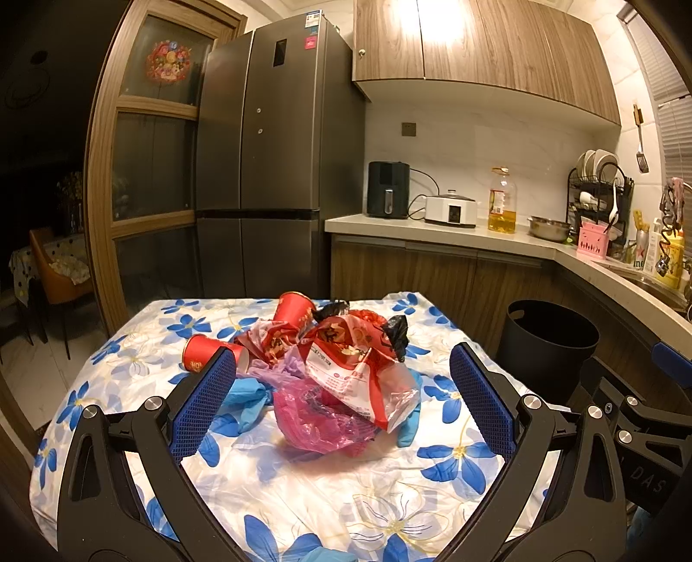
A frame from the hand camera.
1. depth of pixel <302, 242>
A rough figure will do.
It's roughly 101 centimeters from the lens.
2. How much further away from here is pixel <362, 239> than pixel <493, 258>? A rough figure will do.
Around 16 centimeters, I think.
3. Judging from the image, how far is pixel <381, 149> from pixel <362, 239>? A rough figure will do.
My estimate is 72 centimeters.
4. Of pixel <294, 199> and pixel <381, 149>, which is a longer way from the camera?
Probably pixel <381, 149>.
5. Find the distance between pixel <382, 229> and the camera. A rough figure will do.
Roughly 101 centimeters.
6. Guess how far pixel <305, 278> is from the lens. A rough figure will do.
Its depth is about 105 centimeters.
